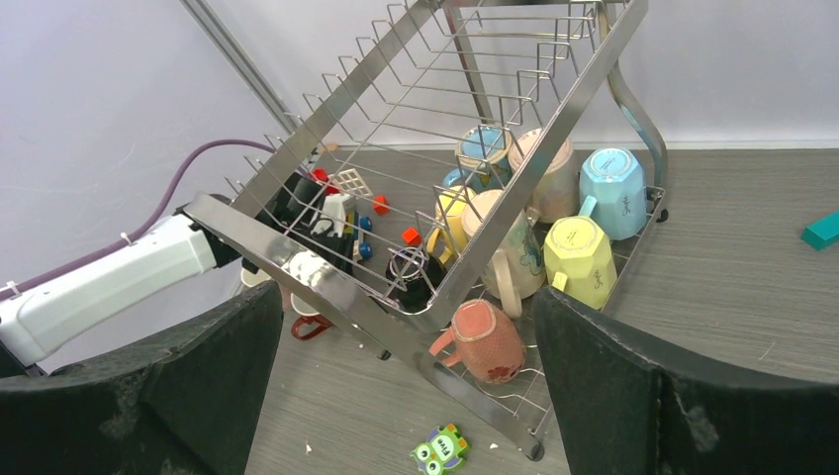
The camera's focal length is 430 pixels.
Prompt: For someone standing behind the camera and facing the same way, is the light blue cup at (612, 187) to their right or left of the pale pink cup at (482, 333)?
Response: right

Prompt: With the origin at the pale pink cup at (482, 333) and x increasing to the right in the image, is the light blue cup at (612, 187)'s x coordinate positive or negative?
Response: positive

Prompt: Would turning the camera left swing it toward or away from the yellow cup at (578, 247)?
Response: away from

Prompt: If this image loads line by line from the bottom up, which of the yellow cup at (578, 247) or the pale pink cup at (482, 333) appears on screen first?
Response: the pale pink cup

